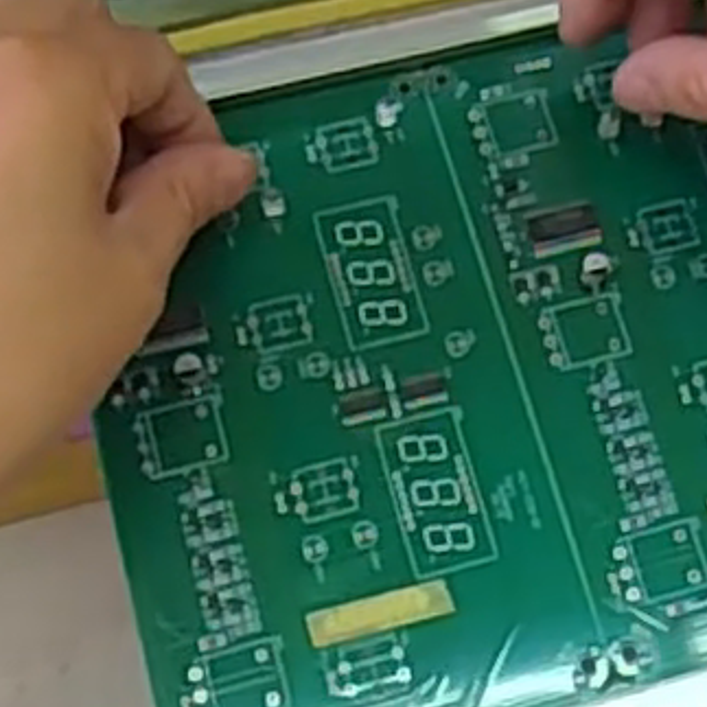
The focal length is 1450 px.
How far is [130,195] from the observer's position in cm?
33.8

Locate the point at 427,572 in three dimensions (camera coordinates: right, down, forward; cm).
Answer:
(1.8, 5.2, 34.2)

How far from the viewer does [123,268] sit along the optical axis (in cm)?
31.3

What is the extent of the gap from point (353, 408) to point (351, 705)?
2.83 inches

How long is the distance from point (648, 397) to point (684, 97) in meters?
0.074

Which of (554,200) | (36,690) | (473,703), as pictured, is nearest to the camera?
(473,703)

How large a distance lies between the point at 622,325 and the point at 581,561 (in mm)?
63

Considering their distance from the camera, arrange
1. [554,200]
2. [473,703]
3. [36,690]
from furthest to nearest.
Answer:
[36,690] > [554,200] > [473,703]

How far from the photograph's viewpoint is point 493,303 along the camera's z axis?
36.8 centimetres

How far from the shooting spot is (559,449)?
1.156 feet

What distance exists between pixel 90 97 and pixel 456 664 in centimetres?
14.8

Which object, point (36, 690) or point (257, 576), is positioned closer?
point (257, 576)

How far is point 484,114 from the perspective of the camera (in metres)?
0.391

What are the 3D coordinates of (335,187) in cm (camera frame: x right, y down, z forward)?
(-0.4, -4.3, 38.2)

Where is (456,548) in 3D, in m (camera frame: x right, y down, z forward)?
(0.024, 0.046, 0.344)

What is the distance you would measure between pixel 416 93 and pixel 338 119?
23 mm

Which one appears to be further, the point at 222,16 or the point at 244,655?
the point at 222,16

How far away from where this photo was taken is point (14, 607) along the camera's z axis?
447mm

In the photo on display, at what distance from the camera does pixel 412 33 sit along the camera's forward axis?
39.4 centimetres

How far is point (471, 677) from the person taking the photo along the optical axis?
0.332m

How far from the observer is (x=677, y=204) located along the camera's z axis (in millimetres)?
378

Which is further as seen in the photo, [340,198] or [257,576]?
[340,198]

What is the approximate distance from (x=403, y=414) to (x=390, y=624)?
0.170 feet
